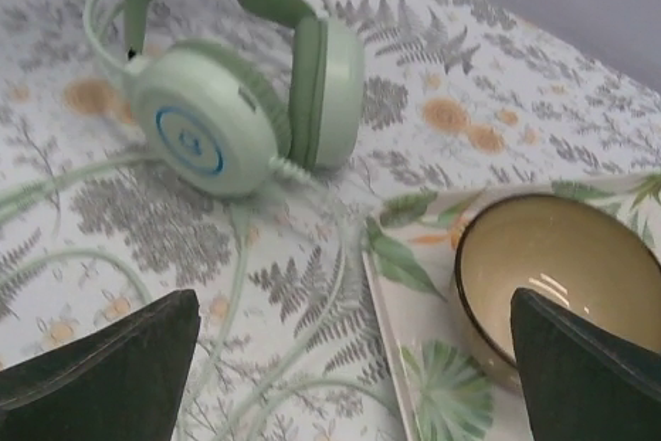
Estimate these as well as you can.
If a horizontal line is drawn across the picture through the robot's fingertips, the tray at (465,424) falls below it.
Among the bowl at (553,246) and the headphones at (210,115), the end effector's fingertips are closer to the headphones.
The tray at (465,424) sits 33.2 cm from the camera.
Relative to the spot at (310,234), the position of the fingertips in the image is lower.
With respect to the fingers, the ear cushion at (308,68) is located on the left.
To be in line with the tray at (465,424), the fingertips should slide 6.6 cm to the right.
